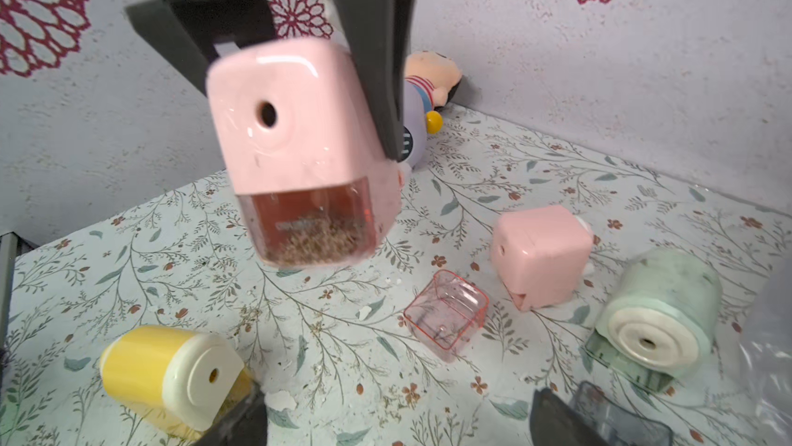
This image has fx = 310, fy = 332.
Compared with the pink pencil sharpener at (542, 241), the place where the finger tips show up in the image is lower.
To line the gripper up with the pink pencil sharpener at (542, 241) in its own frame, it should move 11.2 cm to the right and 2.8 cm down.
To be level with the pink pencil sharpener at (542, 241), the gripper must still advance 16.0 cm.
